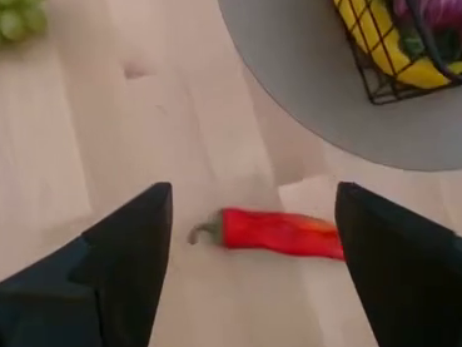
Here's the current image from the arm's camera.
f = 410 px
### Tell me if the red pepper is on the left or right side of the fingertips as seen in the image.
Right.

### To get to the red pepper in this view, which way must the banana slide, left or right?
Left.

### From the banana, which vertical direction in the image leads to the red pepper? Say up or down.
Down.

